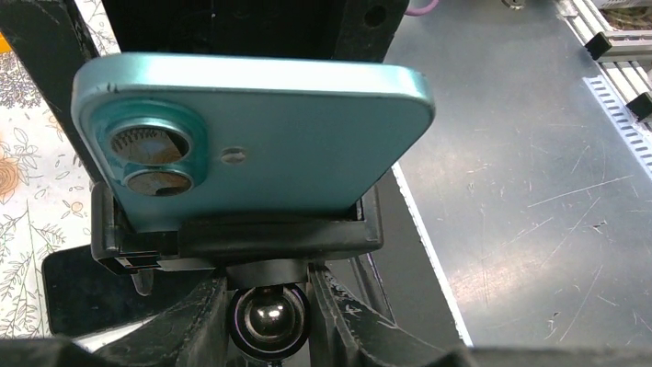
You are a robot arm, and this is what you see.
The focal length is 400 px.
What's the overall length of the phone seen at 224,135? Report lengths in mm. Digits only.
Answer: 66
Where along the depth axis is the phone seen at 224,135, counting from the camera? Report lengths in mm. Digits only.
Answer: 77
